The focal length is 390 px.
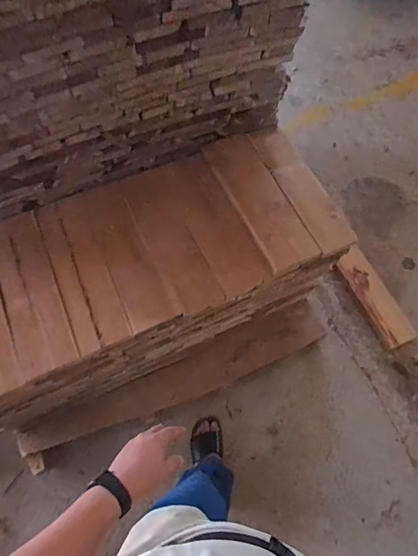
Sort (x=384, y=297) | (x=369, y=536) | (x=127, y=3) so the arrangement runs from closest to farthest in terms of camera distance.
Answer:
(x=127, y=3) < (x=369, y=536) < (x=384, y=297)

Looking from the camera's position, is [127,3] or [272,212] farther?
[272,212]

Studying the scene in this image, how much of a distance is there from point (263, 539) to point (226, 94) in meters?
1.017

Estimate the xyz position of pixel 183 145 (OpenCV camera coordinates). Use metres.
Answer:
(-0.076, -0.397, 1.158)

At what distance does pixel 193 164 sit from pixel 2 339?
71.6cm

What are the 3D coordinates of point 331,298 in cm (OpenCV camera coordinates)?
(50.7, 8.6, 159.9)

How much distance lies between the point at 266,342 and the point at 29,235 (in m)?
0.872

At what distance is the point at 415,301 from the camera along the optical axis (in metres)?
1.638

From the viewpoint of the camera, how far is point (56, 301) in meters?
1.011

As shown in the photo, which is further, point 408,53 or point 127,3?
point 408,53

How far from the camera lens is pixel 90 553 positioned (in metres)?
0.480

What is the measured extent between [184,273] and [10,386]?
494mm

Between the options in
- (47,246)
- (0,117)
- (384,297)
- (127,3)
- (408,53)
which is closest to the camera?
(127,3)

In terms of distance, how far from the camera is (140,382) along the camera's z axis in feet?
4.583

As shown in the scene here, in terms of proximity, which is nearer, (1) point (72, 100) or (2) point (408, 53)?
(1) point (72, 100)

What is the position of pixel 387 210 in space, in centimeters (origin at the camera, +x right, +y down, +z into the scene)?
(80.6, -30.7, 173.7)

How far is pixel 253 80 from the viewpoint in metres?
1.044

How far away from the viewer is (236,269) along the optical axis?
1027 mm

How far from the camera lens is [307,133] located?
2.017 m

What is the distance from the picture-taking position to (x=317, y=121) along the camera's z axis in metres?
2.032

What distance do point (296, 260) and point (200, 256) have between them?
0.258 m

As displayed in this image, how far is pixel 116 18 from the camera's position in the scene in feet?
2.552

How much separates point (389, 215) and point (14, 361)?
1575mm
